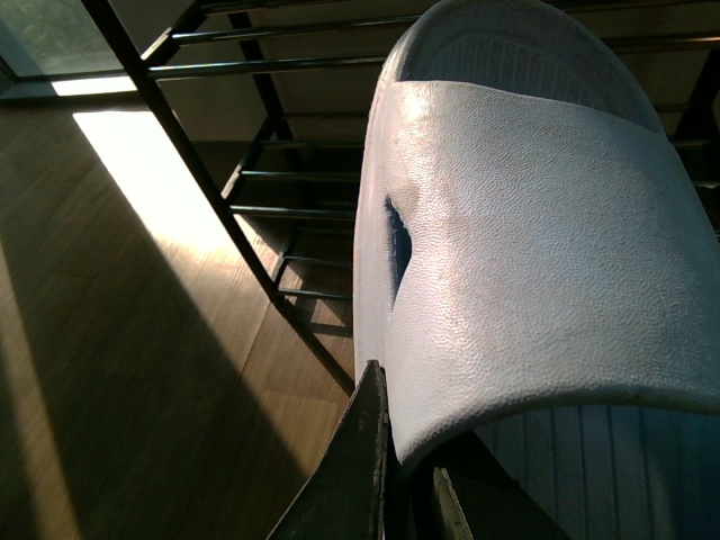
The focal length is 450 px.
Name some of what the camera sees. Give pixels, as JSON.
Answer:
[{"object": "floor", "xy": [134, 370]}]

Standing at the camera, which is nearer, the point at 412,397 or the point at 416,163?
the point at 412,397

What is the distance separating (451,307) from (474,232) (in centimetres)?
1.4

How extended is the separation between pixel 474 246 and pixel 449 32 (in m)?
0.099

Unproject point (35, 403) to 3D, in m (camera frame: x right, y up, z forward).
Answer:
(-0.603, -0.238, 0.824)

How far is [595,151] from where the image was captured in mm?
85

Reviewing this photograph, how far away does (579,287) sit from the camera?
6.6 cm

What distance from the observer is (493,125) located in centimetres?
8.9

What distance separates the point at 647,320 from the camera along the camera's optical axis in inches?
2.49

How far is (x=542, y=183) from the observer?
79 millimetres

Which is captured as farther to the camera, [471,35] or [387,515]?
[471,35]

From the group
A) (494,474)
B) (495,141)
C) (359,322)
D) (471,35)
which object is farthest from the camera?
(471,35)

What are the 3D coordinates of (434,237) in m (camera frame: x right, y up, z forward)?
(0.013, 0.006, 0.077)

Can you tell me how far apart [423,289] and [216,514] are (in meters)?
0.691

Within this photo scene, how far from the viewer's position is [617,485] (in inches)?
4.37

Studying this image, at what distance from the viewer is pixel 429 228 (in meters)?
0.079

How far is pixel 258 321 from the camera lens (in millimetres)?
816

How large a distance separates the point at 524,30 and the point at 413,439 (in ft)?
0.454
